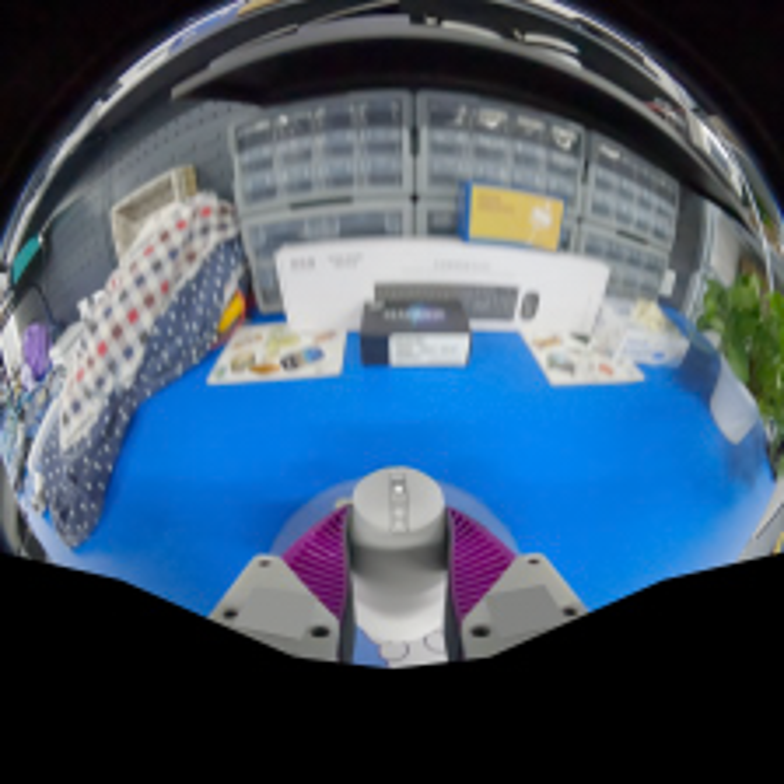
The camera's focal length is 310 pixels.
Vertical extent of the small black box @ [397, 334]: 2.1 inches.
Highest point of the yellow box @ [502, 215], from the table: 8.6 inches.
